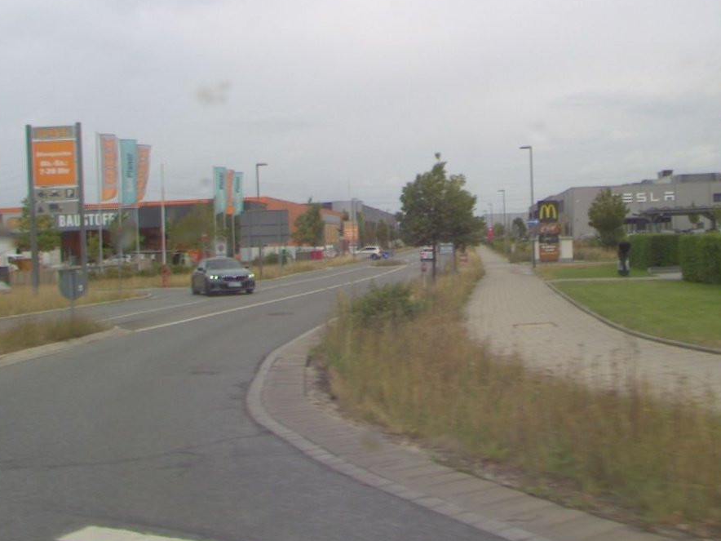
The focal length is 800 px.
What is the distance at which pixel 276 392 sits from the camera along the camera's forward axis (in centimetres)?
986

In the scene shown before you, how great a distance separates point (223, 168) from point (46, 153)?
145ft

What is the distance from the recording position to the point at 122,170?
57.5 m

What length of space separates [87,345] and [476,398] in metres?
9.63

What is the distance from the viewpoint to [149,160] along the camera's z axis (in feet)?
199

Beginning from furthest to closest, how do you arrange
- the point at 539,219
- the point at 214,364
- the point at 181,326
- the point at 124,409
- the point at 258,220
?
the point at 258,220, the point at 539,219, the point at 181,326, the point at 214,364, the point at 124,409

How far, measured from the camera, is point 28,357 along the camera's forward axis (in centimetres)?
1385

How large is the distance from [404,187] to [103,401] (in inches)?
931

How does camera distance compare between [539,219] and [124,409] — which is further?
[539,219]

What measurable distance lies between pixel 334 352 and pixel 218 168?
68375 millimetres

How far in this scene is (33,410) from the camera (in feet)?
28.9

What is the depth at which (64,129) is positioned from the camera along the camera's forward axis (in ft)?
116

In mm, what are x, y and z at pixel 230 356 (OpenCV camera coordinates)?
(-2161, 1390, 13557)

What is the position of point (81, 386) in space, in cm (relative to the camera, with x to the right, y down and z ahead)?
(-359, 144, 1063)

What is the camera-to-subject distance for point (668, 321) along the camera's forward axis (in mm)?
14071

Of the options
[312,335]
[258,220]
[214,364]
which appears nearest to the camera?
[214,364]

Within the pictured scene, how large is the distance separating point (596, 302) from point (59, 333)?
12.3m

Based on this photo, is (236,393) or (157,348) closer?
(236,393)

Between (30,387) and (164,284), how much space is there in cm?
3252

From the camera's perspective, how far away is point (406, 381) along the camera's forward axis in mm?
8049

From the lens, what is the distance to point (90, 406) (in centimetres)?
899

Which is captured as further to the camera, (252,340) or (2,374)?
(252,340)

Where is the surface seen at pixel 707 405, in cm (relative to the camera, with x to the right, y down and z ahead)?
(281, 105, 634)
